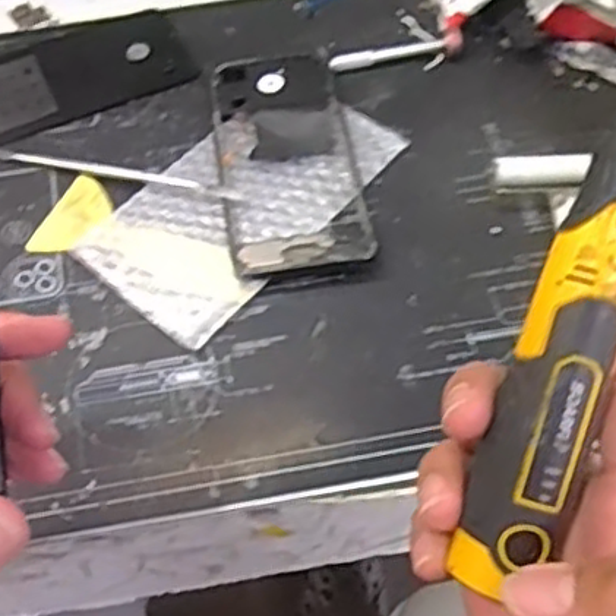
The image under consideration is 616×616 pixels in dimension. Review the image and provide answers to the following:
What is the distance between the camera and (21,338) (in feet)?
0.86

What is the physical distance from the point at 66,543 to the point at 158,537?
0.140 ft

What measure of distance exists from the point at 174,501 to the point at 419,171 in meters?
0.23

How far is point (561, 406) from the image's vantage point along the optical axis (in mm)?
232

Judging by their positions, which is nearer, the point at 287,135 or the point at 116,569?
the point at 116,569

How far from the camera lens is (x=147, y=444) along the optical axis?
0.39 metres

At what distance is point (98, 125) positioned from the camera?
497mm

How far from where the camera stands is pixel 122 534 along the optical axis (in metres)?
0.38

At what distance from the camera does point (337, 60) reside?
0.51 metres

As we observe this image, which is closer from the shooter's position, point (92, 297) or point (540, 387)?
point (540, 387)

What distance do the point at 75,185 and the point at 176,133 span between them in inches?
2.69

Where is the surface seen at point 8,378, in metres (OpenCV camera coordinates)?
(-0.100, 0.023, 0.273)

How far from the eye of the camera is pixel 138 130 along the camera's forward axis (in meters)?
0.49

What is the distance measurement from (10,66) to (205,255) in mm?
200

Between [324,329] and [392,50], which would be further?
[392,50]

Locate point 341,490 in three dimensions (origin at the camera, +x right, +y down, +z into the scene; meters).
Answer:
(0.014, 0.083, 0.384)

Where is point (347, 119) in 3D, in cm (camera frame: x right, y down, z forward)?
(2.2, -10.8, 48.5)

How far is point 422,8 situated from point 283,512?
13.46 inches

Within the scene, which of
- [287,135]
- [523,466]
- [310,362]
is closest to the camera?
[523,466]

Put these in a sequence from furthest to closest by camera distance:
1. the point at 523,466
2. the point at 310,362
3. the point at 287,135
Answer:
the point at 287,135 > the point at 310,362 > the point at 523,466

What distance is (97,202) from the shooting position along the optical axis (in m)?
0.46

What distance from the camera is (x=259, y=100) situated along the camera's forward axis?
0.49 metres

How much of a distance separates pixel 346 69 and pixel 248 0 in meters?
0.10
